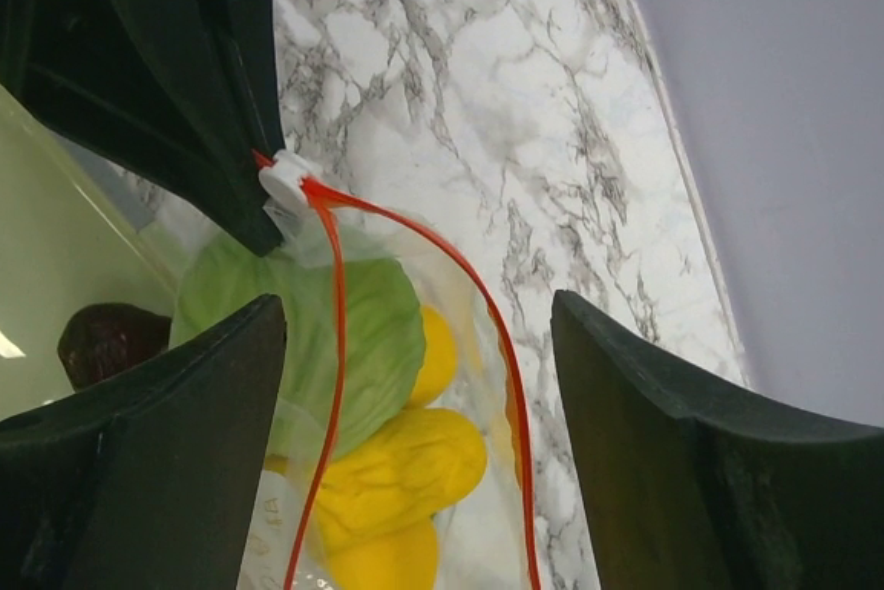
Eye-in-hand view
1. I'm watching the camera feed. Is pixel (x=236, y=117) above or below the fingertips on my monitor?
Pixel (x=236, y=117) appears above the fingertips in the picture.
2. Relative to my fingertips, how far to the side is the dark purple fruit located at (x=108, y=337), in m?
Probably 0.163 m to the left.
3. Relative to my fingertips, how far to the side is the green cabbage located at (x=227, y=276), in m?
Probably 0.065 m to the left.
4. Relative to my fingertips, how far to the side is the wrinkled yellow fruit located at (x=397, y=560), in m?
Probably 0.014 m to the left.
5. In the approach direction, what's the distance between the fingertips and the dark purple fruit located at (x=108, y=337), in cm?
Approx. 7.2 cm.
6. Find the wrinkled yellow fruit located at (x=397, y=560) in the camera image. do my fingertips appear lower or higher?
The fingertips are higher in the camera image.
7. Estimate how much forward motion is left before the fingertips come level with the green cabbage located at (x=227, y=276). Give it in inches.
Something like 1.4 in.
